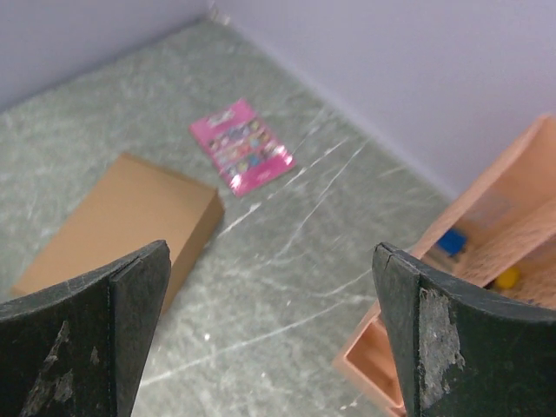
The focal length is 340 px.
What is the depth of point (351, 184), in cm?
64.9
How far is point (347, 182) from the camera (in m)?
0.652
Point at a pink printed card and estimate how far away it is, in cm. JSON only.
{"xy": [249, 156], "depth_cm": 65.9}
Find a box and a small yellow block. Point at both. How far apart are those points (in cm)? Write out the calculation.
Box: at (142, 203), depth ≈ 53.1 cm
Small yellow block: at (508, 278), depth ≈ 54.5 cm
Difference across the image ≈ 59.6 cm
Depth difference = 54.5 − 53.1 = 1.4 cm
Distance = √(difference across the image² + depth difference²) = √(59.6² + 1.4²) = 59.6 cm
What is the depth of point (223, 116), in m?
0.706
